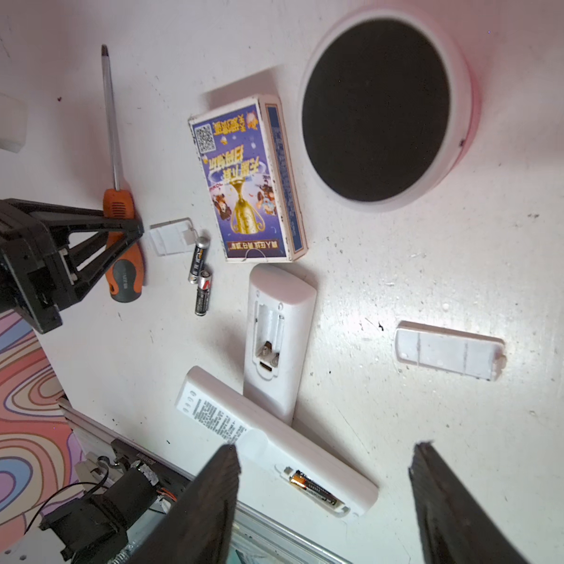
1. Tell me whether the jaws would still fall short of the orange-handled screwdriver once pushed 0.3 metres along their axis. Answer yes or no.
No
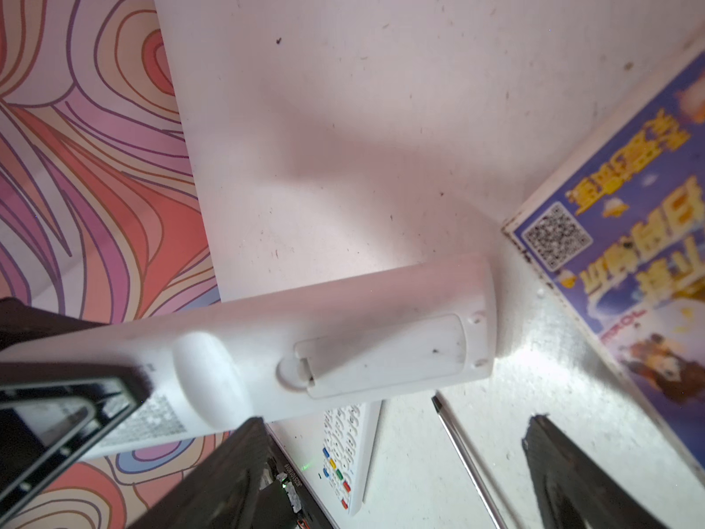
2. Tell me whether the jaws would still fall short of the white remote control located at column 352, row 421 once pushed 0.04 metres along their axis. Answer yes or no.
Yes
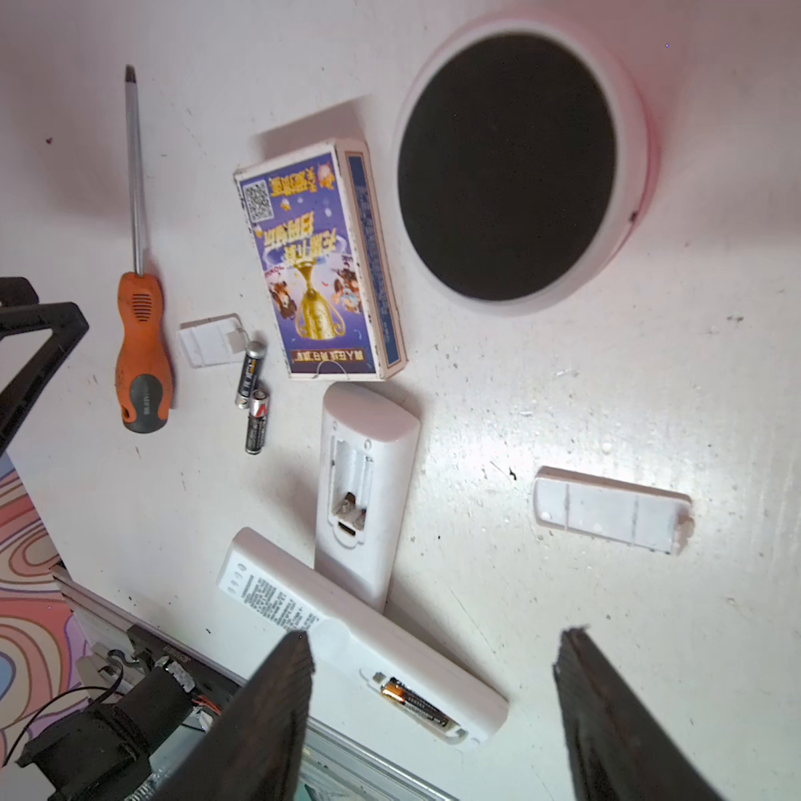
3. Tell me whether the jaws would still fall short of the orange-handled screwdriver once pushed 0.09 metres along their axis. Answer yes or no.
Yes
